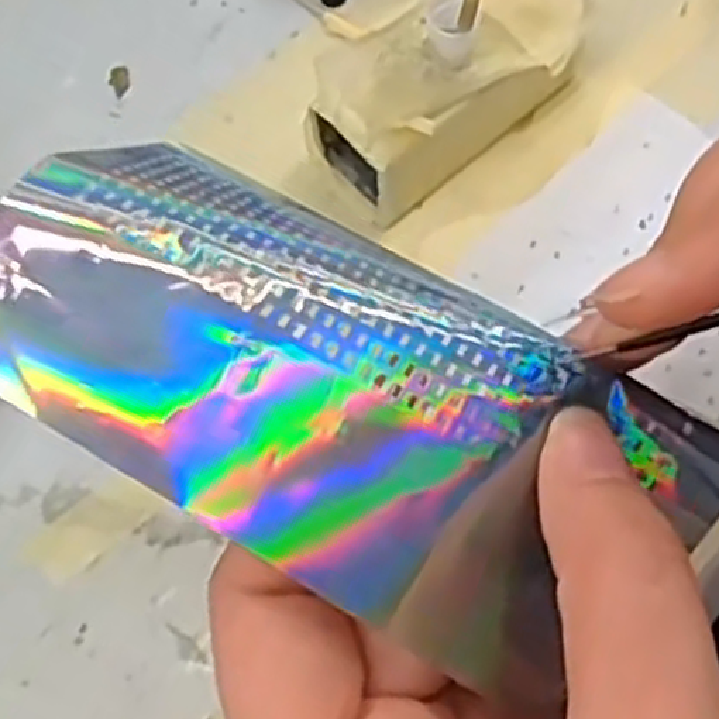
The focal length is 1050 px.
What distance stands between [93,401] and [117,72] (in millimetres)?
195

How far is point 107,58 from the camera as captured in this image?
0.33 m

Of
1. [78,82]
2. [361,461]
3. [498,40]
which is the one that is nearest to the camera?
[361,461]

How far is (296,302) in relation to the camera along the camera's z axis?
165 millimetres

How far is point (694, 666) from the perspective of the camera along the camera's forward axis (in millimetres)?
146

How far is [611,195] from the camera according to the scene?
0.30 m

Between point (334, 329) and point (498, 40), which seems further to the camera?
point (498, 40)

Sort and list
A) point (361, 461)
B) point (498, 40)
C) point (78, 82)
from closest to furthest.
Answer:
point (361, 461) < point (498, 40) < point (78, 82)

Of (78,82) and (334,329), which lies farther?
(78,82)

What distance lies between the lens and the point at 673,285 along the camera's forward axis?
0.15m

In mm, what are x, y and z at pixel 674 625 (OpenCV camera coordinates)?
(44, 37, 148)

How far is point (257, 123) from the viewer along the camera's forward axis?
0.31 meters

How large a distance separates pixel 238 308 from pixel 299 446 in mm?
23

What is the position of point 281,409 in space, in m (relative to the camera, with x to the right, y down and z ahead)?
(-0.011, 0.007, 0.162)

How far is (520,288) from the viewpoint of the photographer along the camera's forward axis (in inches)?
11.34

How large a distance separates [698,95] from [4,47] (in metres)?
0.21

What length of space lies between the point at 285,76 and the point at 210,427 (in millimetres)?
187

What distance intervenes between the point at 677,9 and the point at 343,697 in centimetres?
24.6

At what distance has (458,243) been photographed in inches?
11.51

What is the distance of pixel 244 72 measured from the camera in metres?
0.32

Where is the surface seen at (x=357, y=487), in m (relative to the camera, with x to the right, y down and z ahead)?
(0.000, 0.019, 0.162)
